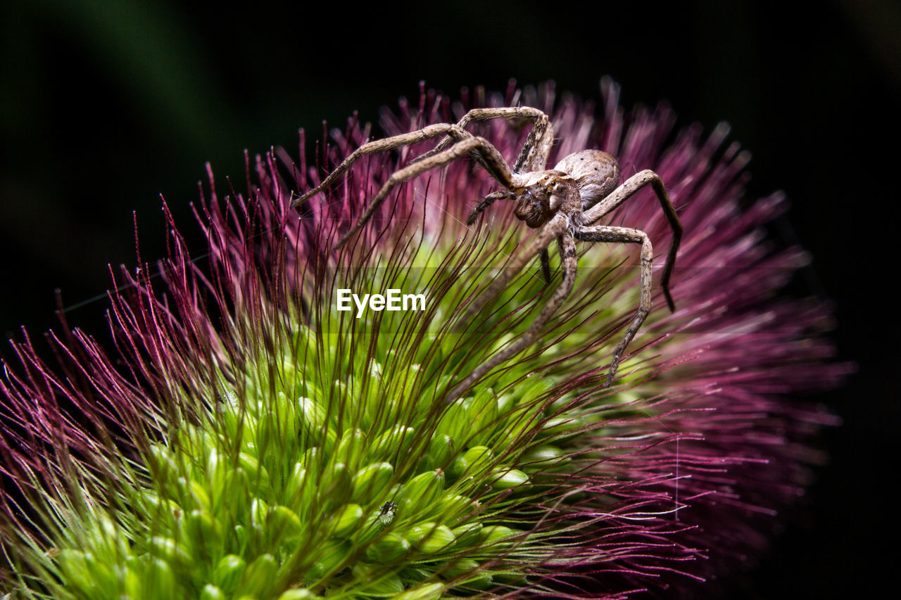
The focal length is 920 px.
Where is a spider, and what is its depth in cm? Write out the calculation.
Pixel: (539, 209)
Endpoints: (363, 144), (669, 276)
Size in the image = √((669 − 363)² + (276 − 144)²) = 333 px
Physical size ≈ 2.4 cm
Distance = focal length × physical size / size in the image = 920 × 2.4 / 333 = 6.6 cm
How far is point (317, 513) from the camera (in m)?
0.052
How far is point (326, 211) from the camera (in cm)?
6.2
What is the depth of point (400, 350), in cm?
5.7
